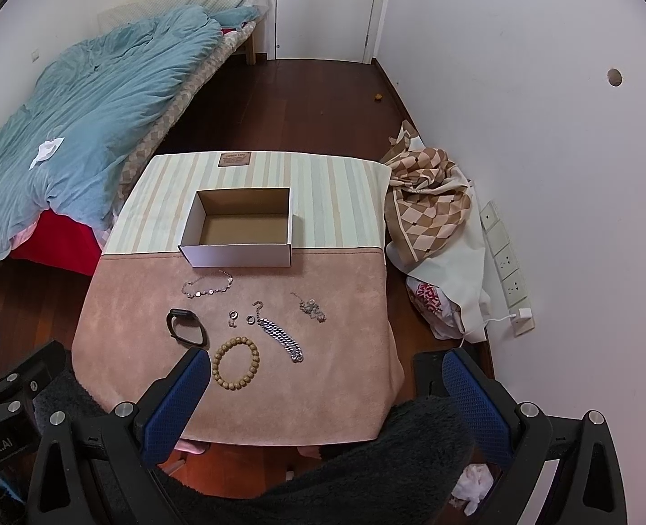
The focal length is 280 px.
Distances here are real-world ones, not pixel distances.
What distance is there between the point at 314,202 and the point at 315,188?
1.64 inches

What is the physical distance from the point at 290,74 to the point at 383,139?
3.465 ft

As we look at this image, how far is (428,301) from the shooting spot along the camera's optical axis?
0.76 meters

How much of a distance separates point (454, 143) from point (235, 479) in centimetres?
145.3

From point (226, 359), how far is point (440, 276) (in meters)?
0.65

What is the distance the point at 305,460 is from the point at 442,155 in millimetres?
1116

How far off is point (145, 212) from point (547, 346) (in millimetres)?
1023

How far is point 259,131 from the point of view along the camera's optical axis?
1367mm

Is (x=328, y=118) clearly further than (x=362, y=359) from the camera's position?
Yes

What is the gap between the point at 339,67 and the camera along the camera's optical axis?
1.96 metres

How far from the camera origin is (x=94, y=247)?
22.45 inches

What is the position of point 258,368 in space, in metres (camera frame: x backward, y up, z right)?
(-0.381, -0.155, -0.096)

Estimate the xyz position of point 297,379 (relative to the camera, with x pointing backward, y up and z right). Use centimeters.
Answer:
(-37.8, -17.0, -3.8)

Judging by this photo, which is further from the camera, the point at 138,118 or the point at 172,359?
the point at 138,118

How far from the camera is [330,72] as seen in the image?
186.8 cm

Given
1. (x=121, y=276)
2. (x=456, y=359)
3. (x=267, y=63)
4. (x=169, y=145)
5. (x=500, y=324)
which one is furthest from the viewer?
(x=267, y=63)

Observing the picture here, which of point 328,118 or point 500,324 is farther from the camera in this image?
point 328,118

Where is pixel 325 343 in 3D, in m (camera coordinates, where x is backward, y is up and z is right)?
(-0.408, -0.122, 0.004)

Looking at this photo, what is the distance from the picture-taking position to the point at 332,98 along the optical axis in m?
1.62

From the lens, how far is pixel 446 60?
919mm

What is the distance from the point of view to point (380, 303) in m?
0.45

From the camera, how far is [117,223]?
19.18 inches

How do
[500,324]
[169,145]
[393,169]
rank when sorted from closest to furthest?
[500,324] < [393,169] < [169,145]
